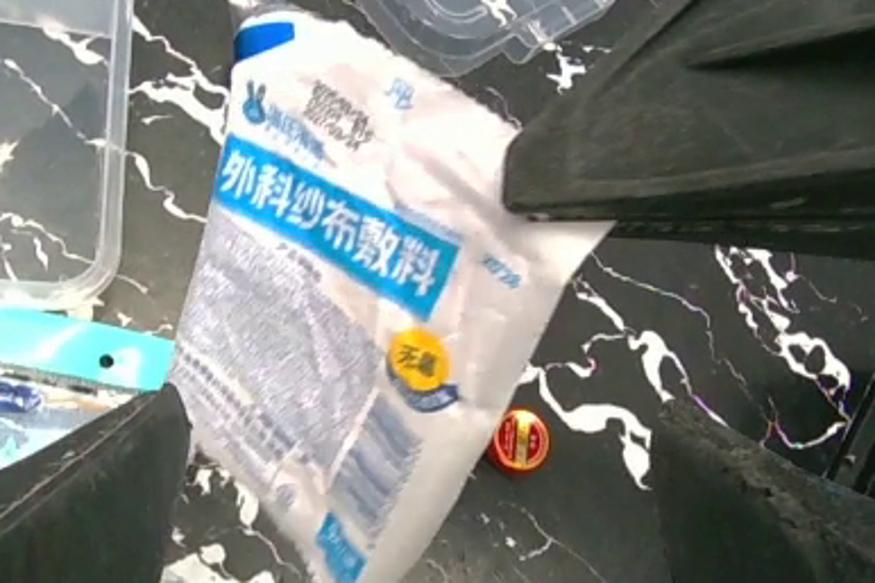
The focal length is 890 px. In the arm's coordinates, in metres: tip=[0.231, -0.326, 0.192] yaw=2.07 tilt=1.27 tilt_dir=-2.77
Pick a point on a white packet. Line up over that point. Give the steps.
White packet: pixel (338, 307)
Where the gripper would land: (410, 424)
Gap right in the picture ≈ -0.012 m
Gap up in the picture ≈ 0.021 m
Picture right, in the arm's axes = (cos(yaw), sin(yaw)) = (cos(2.07), sin(2.07)) = (-0.479, 0.878)
Picture up, in the arm's axes = (-sin(yaw), cos(yaw)) = (-0.878, -0.479)
Move = gap right × picture right + gap up × picture up = -0.012 × (-0.479, 0.878) + 0.021 × (-0.878, -0.479) = (-0.013, -0.021) m
Target = tip + move = (0.231, -0.326) + (-0.013, -0.021) = (0.218, -0.347) m
Distance to move = √((-0.013)² + (-0.021)²) = 0.025 m
Lined up before the move (within 0.02 m)? 0.025 ≥ 0.02, so no
